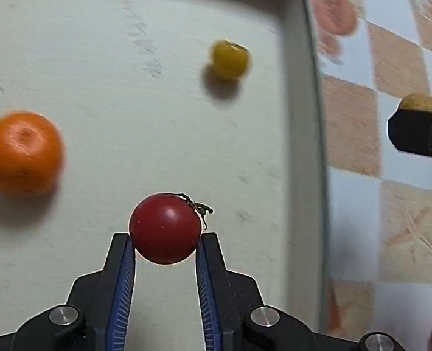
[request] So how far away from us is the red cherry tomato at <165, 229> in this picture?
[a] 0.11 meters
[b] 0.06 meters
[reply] [a] 0.11 meters
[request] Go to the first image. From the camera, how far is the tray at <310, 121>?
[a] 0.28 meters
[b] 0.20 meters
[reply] [b] 0.20 meters
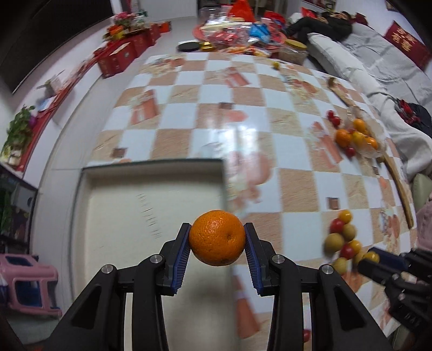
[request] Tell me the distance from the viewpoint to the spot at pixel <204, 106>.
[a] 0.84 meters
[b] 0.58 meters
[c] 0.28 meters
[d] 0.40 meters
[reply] [c] 0.28 meters
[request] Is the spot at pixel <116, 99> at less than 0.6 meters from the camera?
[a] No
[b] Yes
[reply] [a] No
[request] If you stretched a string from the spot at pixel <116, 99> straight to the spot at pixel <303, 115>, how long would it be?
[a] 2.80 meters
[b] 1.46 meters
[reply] [b] 1.46 meters
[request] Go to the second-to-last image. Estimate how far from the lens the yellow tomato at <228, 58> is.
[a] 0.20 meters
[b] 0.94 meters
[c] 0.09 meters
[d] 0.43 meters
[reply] [a] 0.20 meters
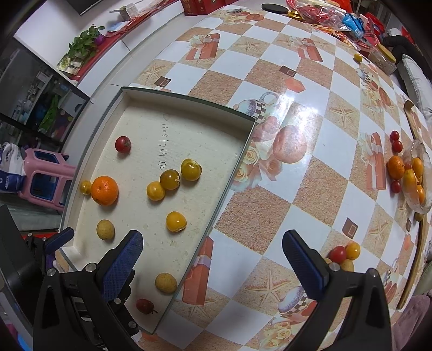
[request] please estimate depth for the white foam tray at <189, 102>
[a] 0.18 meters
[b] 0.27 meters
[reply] [a] 0.18 meters
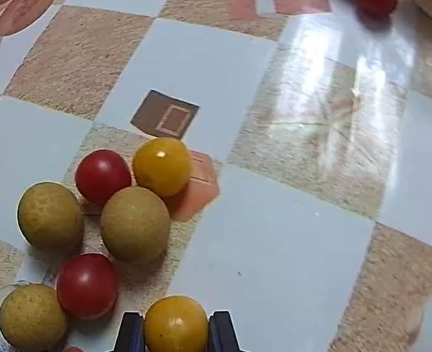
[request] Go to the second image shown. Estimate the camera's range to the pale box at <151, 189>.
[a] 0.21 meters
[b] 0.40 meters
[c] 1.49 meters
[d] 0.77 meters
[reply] [a] 0.21 meters
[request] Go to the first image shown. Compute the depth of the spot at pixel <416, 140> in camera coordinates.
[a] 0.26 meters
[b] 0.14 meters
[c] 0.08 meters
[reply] [b] 0.14 meters
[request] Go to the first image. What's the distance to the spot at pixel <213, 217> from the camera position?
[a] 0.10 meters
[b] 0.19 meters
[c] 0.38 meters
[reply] [b] 0.19 meters
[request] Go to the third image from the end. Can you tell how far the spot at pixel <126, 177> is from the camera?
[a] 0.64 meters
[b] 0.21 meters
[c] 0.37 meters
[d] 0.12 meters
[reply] [b] 0.21 meters
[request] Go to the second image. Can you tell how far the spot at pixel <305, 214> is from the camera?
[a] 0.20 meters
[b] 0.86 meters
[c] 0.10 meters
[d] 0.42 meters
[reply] [a] 0.20 meters
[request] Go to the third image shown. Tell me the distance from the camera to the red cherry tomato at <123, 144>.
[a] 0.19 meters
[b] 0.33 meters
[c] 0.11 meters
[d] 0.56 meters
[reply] [a] 0.19 meters
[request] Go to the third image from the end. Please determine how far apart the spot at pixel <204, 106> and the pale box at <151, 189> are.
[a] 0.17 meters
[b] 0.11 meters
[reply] [a] 0.17 meters
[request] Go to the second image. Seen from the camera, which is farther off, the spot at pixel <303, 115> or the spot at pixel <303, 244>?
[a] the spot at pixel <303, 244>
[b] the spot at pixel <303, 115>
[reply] [b] the spot at pixel <303, 115>
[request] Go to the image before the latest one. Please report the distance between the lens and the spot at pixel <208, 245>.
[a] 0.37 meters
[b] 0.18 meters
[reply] [b] 0.18 meters
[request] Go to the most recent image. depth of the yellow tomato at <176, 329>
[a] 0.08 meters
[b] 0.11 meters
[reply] [b] 0.11 meters
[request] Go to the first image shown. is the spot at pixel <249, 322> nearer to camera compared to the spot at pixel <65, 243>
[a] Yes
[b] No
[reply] [a] Yes
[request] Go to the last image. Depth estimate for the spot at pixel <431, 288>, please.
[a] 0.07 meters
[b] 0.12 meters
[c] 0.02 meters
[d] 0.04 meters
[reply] [b] 0.12 meters
